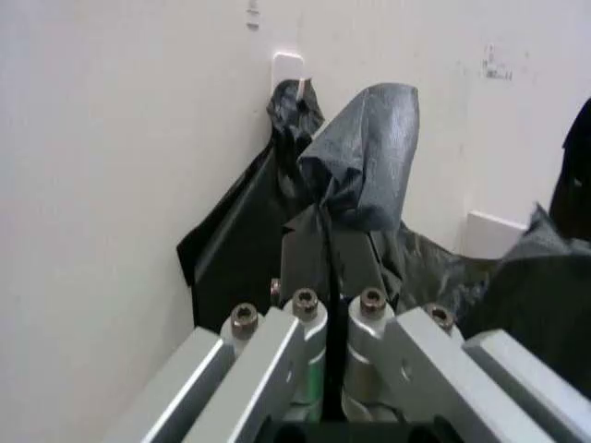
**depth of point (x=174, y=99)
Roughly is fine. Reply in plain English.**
0.32 m or so.

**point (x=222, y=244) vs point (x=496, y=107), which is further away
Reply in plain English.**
That would be point (x=496, y=107).

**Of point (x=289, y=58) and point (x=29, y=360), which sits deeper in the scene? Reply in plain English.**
It's point (x=289, y=58).

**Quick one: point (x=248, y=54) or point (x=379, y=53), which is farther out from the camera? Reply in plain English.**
Looks like point (x=379, y=53).

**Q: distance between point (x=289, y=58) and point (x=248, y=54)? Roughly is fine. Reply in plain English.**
I get 0.06 m.

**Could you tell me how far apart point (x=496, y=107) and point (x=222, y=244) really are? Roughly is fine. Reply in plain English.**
Best guess: 0.64 m.

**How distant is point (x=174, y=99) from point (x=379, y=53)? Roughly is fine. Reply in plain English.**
roughly 0.31 m

